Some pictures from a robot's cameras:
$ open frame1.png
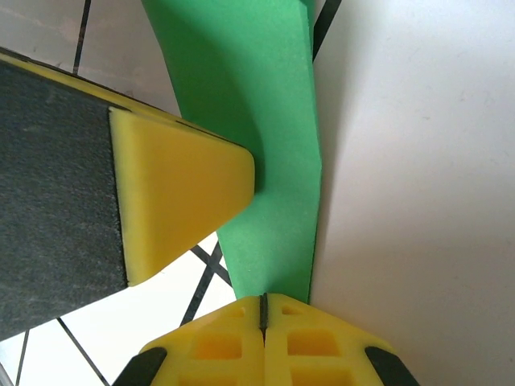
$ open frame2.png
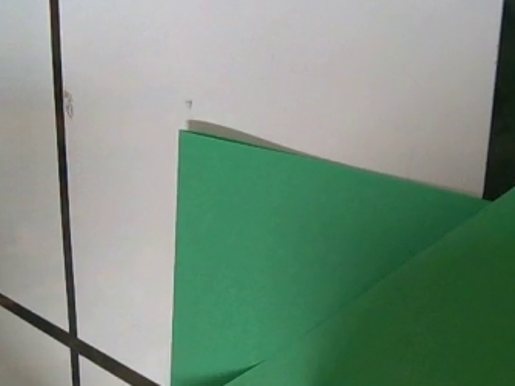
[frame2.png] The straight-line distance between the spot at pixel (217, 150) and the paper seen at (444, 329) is 5 cm.
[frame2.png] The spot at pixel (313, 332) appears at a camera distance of 9 cm.
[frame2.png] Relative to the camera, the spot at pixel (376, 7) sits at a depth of 8 cm.
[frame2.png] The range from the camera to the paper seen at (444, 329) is 7 cm.
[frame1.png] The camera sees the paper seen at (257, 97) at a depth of 9 cm.
